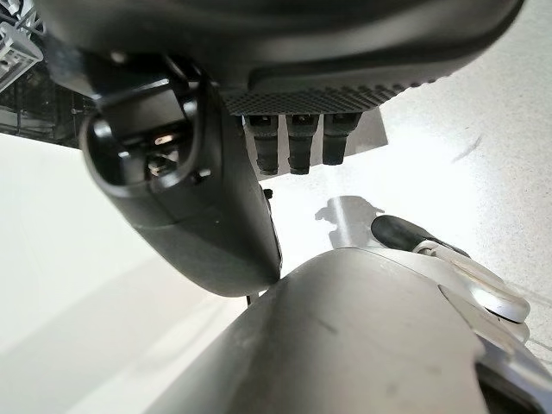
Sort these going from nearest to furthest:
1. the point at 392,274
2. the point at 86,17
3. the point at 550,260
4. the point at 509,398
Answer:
the point at 86,17
the point at 509,398
the point at 392,274
the point at 550,260

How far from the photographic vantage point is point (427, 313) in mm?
87

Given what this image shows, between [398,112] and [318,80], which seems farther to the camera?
[398,112]

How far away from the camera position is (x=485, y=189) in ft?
1.801

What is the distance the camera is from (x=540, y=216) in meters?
0.505

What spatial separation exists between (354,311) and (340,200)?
614 mm

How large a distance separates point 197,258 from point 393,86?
0.066 meters

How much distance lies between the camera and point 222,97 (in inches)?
2.59

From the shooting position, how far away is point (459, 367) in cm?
6.6

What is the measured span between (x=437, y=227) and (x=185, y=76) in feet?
2.139

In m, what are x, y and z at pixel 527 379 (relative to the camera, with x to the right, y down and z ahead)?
(0.073, 0.047, 0.074)

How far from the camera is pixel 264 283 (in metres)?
0.086

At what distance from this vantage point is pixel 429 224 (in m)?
0.585

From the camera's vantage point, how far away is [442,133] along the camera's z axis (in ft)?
1.903

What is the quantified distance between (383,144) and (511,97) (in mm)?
256

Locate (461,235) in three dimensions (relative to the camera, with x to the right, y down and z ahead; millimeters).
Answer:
(403, 41, 564)

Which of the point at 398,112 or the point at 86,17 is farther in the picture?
the point at 398,112

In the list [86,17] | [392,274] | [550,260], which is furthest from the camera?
[550,260]

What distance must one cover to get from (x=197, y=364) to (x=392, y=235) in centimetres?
52.0

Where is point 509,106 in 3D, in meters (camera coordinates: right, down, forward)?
(0.482, -0.225, 0.534)

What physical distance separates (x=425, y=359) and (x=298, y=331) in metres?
0.032

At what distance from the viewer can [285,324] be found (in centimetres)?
7.3

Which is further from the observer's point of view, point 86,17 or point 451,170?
point 451,170
